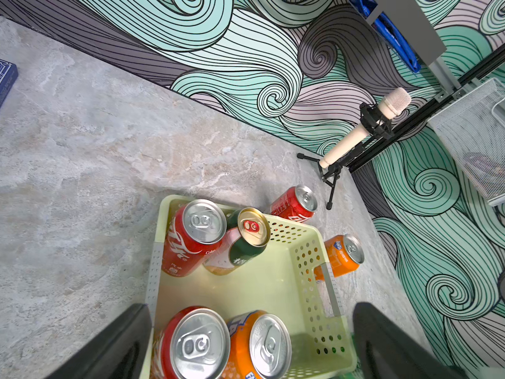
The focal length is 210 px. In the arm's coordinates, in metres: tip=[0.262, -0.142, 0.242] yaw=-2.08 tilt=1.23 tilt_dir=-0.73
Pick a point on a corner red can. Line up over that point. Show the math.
Corner red can: at (295, 206)
Going straight down, the gripper lands at: (174, 345)
Error right in the picture ~ 0.172 m
Error up in the picture ~ 0.203 m
Picture right, in the arm's axes = (cos(yaw), sin(yaw)) = (cos(-2.08), sin(-2.08)) = (-0.487, -0.873)
Picture up, in the arm's axes = (-sin(yaw), cos(yaw)) = (0.873, -0.487)
Move = error right * picture right + error up * picture up = 0.172 * (-0.487, -0.873) + 0.203 * (0.873, -0.487) = (0.093, -0.249) m
Goal = tip + move = (0.262, -0.142) + (0.093, -0.249) = (0.355, -0.391) m
Length of the move = sqrt(0.093**2 + (-0.249)**2) = 0.266 m
Lined up already (within 0.02 m)? 0.266 >= 0.02, so no
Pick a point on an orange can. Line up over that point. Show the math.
Orange can: at (344, 246)
Going straight down, the gripper lands at: (174, 345)
Error right in the picture ~ 0.271 m
Error up in the picture ~ 0.151 m
Picture right, in the arm's axes = (cos(yaw), sin(yaw)) = (cos(-2.08), sin(-2.08)) = (-0.487, -0.873)
Picture up, in the arm's axes = (-sin(yaw), cos(yaw)) = (0.873, -0.487)
Move = error right * picture right + error up * picture up = 0.271 * (-0.487, -0.873) + 0.151 * (0.873, -0.487) = (0.000, -0.310) m
Goal = tip + move = (0.262, -0.142) + (0.000, -0.310) = (0.262, -0.452) m
Length of the move = sqrt(0.000**2 + (-0.310)**2) = 0.310 m
Lined up already (within 0.02 m)? 0.310 >= 0.02, so no
